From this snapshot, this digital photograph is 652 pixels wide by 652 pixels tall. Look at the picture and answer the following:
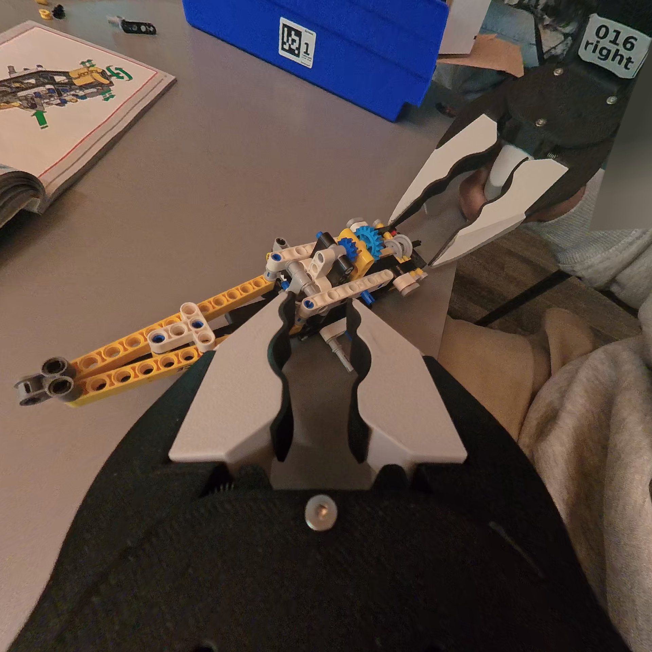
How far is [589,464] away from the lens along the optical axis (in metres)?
0.164

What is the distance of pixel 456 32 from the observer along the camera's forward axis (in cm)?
29.2

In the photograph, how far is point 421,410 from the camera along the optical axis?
0.075 meters

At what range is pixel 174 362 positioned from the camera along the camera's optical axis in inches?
4.52

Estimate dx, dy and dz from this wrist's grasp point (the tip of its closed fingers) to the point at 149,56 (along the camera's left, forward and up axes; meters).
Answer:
(0.174, 0.117, 0.251)

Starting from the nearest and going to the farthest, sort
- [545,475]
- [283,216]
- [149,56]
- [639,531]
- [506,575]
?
[506,575] < [639,531] < [545,475] < [283,216] < [149,56]

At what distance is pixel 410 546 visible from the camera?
0.151 feet

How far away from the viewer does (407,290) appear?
0.572 ft

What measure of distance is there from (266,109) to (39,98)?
0.591 ft

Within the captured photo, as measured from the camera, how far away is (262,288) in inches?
5.75

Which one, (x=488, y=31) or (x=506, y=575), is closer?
(x=506, y=575)

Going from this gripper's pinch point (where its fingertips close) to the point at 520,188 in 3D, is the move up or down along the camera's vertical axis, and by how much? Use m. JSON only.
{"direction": "up", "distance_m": 0.077}

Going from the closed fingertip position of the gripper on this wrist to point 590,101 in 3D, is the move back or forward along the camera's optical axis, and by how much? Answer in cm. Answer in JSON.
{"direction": "forward", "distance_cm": 2.7}

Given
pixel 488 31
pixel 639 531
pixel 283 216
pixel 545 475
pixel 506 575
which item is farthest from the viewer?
pixel 488 31

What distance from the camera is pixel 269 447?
0.069 meters

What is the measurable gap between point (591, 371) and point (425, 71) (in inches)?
12.63

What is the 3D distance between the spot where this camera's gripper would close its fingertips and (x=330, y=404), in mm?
63

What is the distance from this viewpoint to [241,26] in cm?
30.1

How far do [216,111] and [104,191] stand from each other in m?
0.138

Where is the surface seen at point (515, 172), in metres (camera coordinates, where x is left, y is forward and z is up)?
(-0.128, 0.185, 0.104)

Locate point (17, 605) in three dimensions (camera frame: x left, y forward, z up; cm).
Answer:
(11.5, 10.2, -10.4)

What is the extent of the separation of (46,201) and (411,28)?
0.338 m

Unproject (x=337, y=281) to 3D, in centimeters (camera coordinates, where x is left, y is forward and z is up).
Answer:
(-0.6, 14.5, 2.4)

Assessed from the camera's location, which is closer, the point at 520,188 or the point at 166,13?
the point at 520,188

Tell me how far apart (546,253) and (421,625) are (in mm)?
2059

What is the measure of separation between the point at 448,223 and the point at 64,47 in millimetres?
383

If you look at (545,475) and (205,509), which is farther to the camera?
(545,475)
